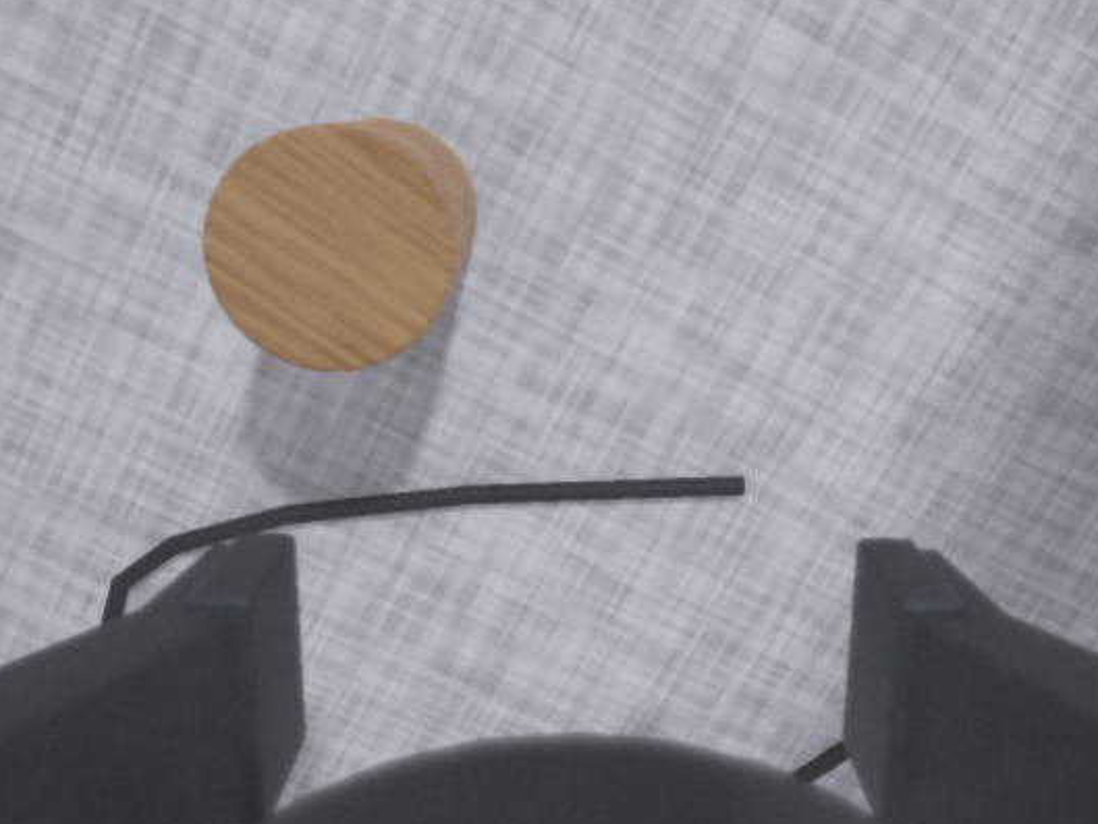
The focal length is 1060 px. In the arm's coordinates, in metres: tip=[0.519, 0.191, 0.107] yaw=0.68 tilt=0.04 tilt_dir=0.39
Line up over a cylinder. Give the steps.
Cylinder: at (339, 239)
Where the gripper would land: (561, 393)
Gap right in the picture ~ -0.036 m
Gap up in the picture ~ 0.042 m
Picture right, in the arm's axes = (cos(yaw), sin(yaw)) = (cos(0.68), sin(0.68)) = (0.778, 0.629)
Picture up, in the arm's axes = (-sin(yaw), cos(yaw)) = (-0.629, 0.778)
Move = gap right * picture right + gap up * picture up = -0.036 * (0.778, 0.629) + 0.042 * (-0.629, 0.778) = (-0.054, 0.010) m
Target = tip + move = (0.519, 0.191) + (-0.054, 0.010) = (0.465, 0.201) m
Distance to move = sqrt((-0.054)**2 + 0.010**2) = 0.055 m
Lined up already (within 0.02 m)? 0.055 >= 0.02, so no
